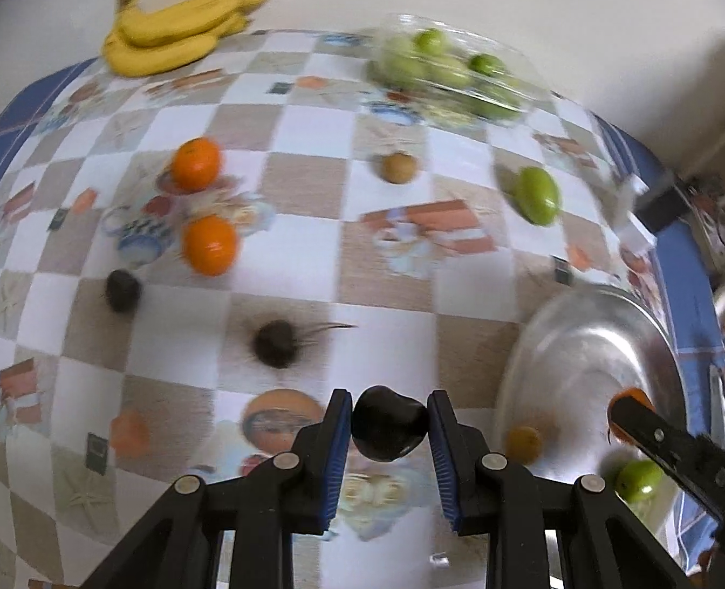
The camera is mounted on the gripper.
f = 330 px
depth reading for the brown fruit located at 399,168: 0.233 m
depth reading for the dark purple fruit located at 389,431: 0.108 m
depth reading for the green mango located at 538,196: 0.238 m
depth reading for the silver bowl located at 585,342: 0.222 m
depth reading for the spot at 184,109: 0.255 m
depth reading for the spot at 124,441: 0.153 m
camera range gap the spot at 255,100 over the spot at 415,519: 0.104 m
